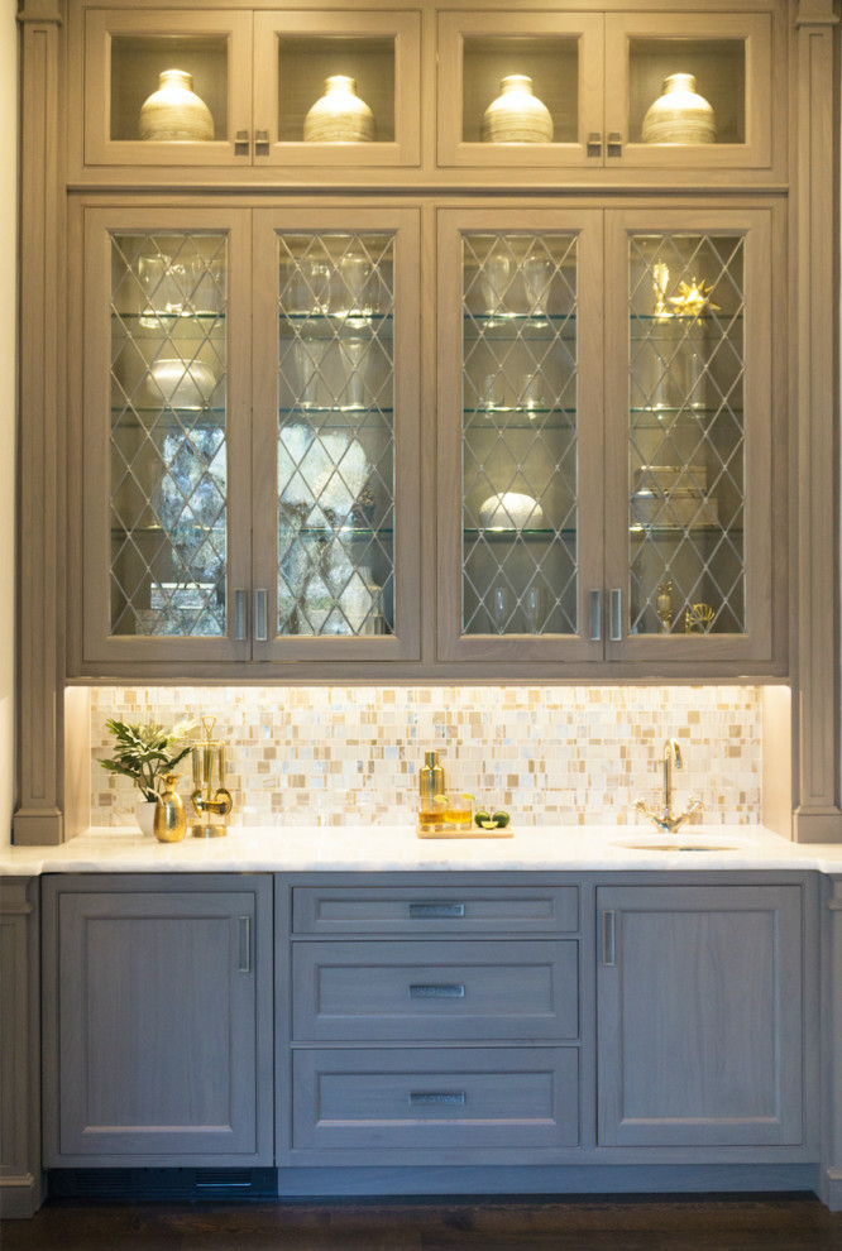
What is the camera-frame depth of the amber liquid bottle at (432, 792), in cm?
307.0
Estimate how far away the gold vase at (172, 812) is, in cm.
293.9
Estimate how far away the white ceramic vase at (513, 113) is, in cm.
290.8
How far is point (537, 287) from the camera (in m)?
2.906
